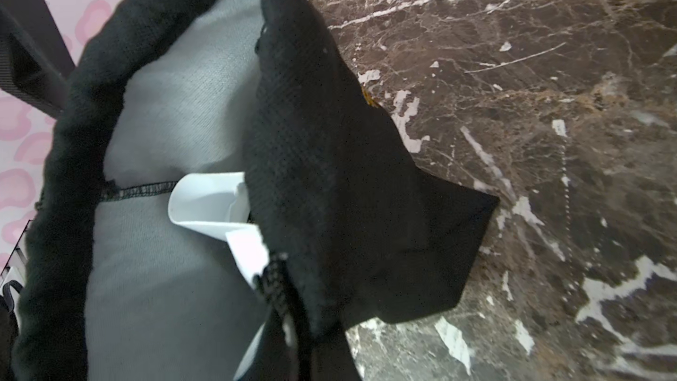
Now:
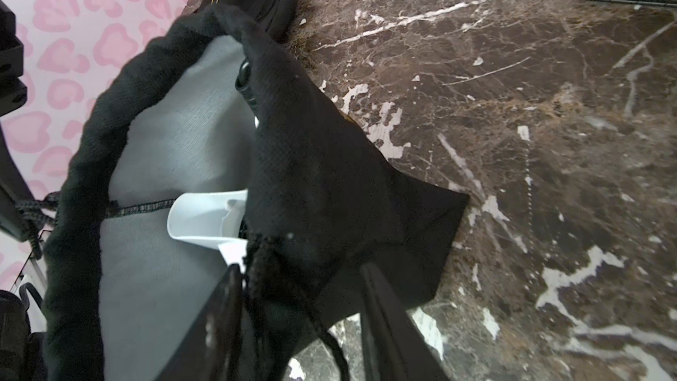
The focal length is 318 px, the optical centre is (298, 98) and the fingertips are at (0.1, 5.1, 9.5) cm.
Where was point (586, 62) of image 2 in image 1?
[632, 49]
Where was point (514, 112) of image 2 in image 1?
[548, 104]
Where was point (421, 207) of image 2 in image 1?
[446, 208]
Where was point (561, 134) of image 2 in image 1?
[603, 130]
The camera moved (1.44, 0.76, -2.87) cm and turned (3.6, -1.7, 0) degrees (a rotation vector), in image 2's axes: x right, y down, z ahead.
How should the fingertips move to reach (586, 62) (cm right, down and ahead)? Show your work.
Same point in image 1: (632, 49)
Lens distortion: small
Without the rotation = (632, 49) rotated by (-3.6, 1.7, 0) degrees = (650, 68)
Disparity in x = 650 - 586 = 64 px
Pixels from centre = 650 - 298 = 352 px
Depth = (focal length × move right - pixels from centre × move ahead) / disparity = (318 × 1.44 - 352 × (-2.87)) / 64 = (457.92 - (-1010.24)) / 64 = 1468.16 / 64 = 22.9 cm
Right of the camera ≈ 20.8 cm
Down from the camera ≈ -2.4 cm
Offset = (right, down, depth) - fingertips = (20.8, -2.4, 22.9) - (0.1, 5.1, 9.5) = (20.7, -7.5, 13.4) cm
Between the fingers? no
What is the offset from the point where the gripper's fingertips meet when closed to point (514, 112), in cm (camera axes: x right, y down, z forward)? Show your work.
Same point in image 1: (548, 104)
Lens distortion: small
Without the rotation = (548, 104) rotated by (-3.6, 1.7, 0) degrees = (564, 124)
Disparity in x = 564 - 514 = 50 px
Pixels from centre = 564 - 298 = 266 px
Depth = (focal length × move right - pixels from centre × move ahead) / disparity = (318 × 1.44 - 266 × (-2.87)) / 50 = (457.92 - (-763.42)) / 50 = 1221.34 / 50 = 24.4 cm
Right of the camera = (x - centre x) × depth / focal length = (514 - 298) × 24.4 / 318 = 16.6 cm
Down from the camera = (y - centre y) × depth / focal length = (112 - 98) × 24.4 / 318 = 1.1 cm
Offset = (right, down, depth) - fingertips = (16.6, 1.1, 24.4) - (0.1, 5.1, 9.5) = (16.5, -4.0, 14.9) cm
Between the fingers? no
